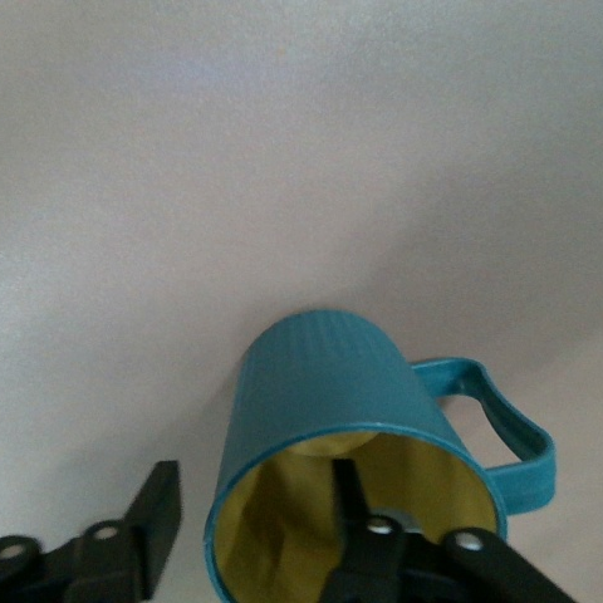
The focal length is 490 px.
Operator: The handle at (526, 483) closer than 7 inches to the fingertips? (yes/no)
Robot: yes
